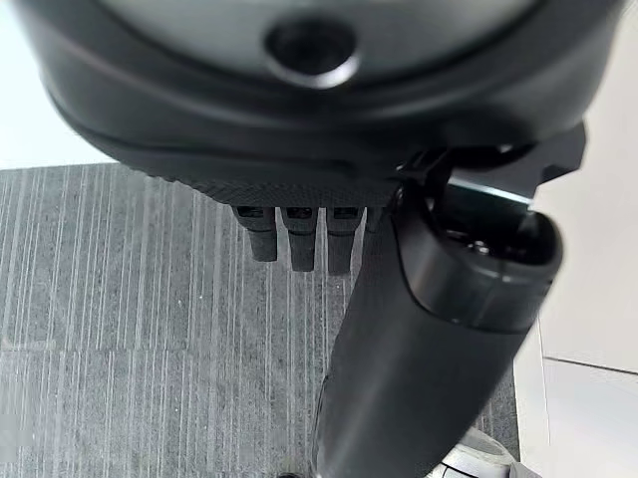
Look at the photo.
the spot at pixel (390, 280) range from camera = 2.5 inches
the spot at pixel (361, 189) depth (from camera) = 2.9 inches
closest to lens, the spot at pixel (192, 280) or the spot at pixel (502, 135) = the spot at pixel (502, 135)
